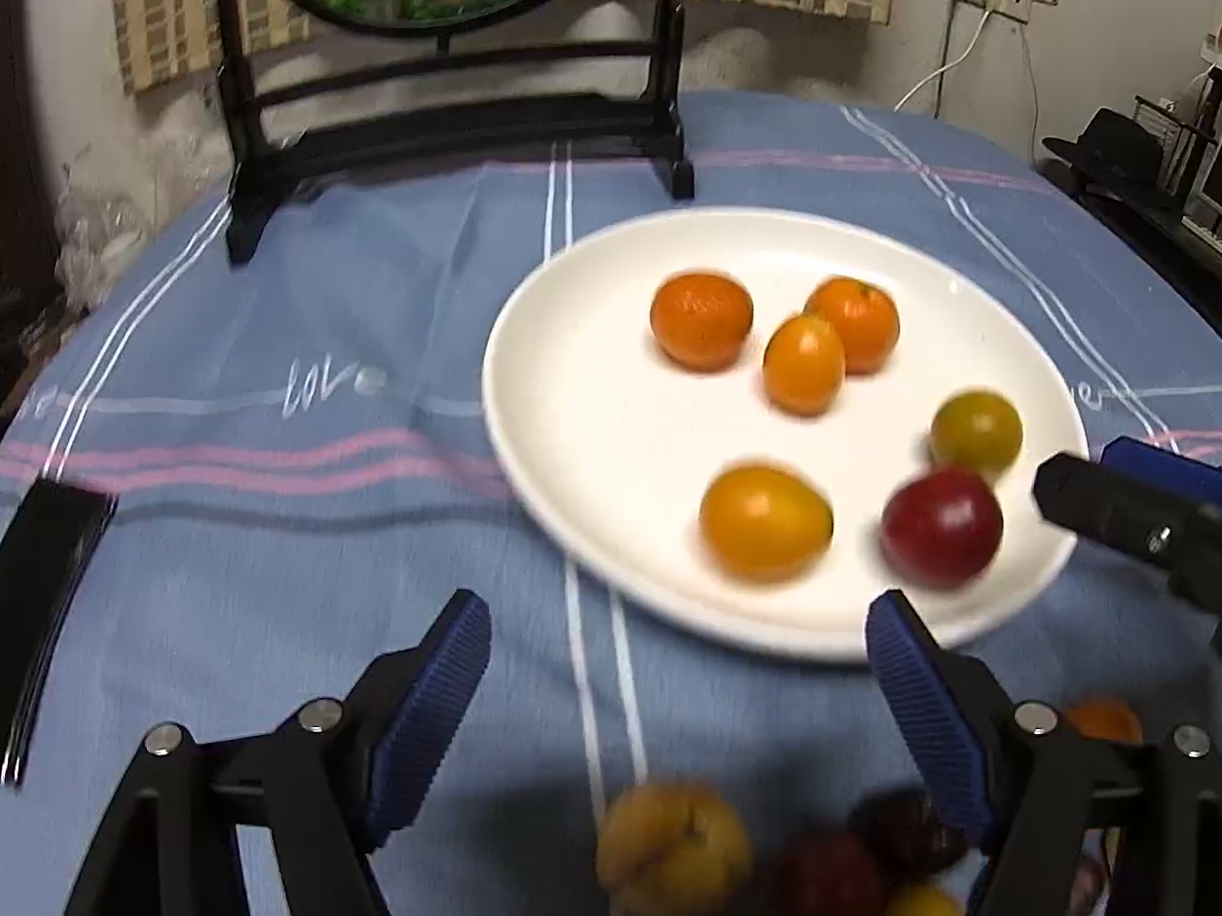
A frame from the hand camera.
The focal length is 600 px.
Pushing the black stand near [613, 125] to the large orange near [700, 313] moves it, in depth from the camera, closer
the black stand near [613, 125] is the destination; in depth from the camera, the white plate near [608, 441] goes farther
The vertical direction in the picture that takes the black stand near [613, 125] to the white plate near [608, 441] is down.
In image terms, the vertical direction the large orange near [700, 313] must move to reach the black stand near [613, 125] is up.
